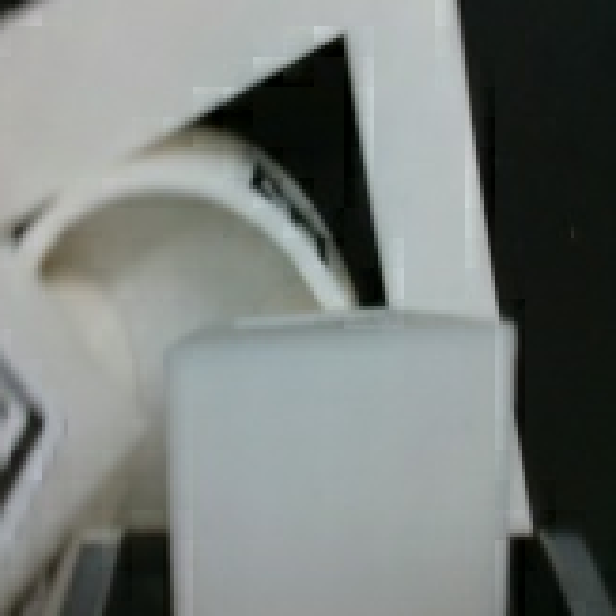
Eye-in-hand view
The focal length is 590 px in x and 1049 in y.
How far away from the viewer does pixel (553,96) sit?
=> 14.3 centimeters
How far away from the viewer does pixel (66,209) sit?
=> 11.7 centimeters
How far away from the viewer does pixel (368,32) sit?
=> 11.1 centimeters
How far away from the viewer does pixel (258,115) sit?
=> 14.2 centimeters
